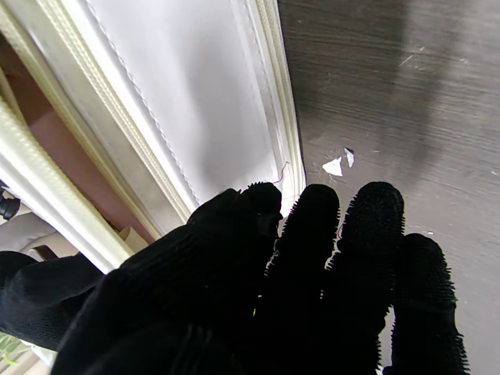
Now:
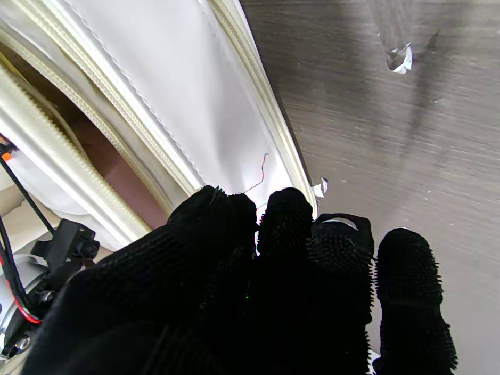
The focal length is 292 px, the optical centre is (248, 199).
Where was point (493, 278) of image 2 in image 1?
out of view
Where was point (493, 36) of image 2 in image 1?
out of view
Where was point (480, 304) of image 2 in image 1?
out of view
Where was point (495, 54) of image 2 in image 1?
out of view
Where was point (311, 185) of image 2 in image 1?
[329, 162]
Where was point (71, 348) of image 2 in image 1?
on the gripper
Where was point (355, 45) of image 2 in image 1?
out of view
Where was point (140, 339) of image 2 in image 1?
on the gripper
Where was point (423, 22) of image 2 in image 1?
out of view
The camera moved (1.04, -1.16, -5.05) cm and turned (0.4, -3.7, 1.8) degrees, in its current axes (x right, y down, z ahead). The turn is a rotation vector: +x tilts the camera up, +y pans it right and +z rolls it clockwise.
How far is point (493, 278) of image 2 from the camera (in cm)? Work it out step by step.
Match in image 1: out of view, so can't triangulate
Depth ≈ 17.4 cm
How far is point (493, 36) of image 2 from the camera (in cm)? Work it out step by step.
Match in image 1: out of view, so can't triangulate
Depth ≈ 9.1 cm
